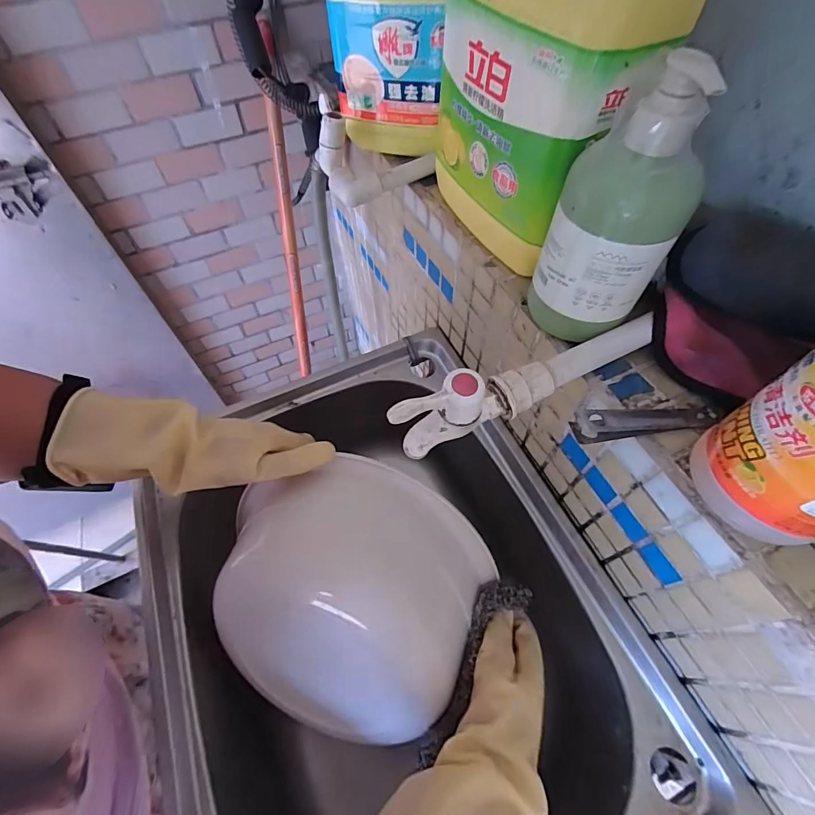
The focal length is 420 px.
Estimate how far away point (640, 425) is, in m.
0.275
